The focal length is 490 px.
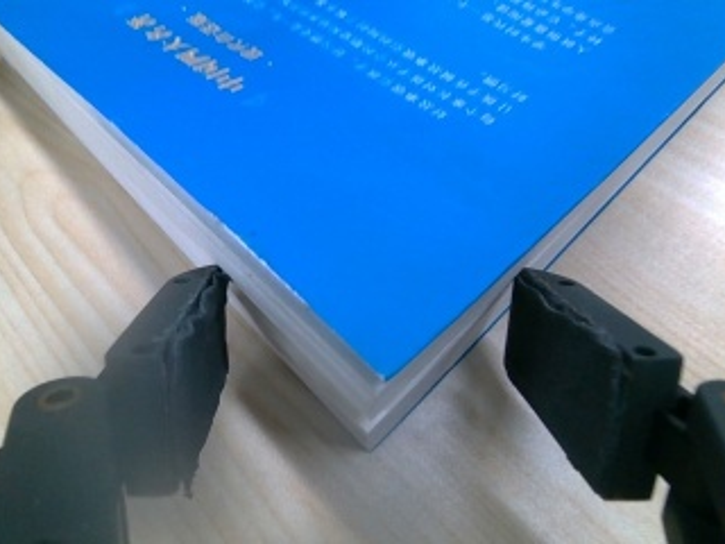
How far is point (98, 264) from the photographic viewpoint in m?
0.12

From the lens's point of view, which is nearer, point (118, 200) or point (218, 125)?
point (218, 125)

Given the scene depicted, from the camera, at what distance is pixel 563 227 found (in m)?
0.08

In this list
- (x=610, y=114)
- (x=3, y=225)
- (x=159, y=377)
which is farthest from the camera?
(x=3, y=225)

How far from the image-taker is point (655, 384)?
0.07m

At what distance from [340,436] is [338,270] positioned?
56 mm

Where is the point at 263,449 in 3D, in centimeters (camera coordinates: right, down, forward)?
(-2.2, 3.9, 10.6)

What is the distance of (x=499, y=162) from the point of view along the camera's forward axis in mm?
79

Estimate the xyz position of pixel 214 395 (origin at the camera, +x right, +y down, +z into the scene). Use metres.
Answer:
(-0.026, 0.021, 0.084)

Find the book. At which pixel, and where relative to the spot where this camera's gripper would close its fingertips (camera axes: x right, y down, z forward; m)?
(388,137), offset (0.004, -0.028, -0.032)

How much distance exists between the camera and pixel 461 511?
0.10 m

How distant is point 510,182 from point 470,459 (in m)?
0.06

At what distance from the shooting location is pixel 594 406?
74mm

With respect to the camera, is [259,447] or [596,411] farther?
[259,447]

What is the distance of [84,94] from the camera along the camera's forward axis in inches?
3.29

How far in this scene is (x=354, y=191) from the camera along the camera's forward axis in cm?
7.4

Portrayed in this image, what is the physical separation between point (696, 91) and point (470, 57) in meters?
0.04
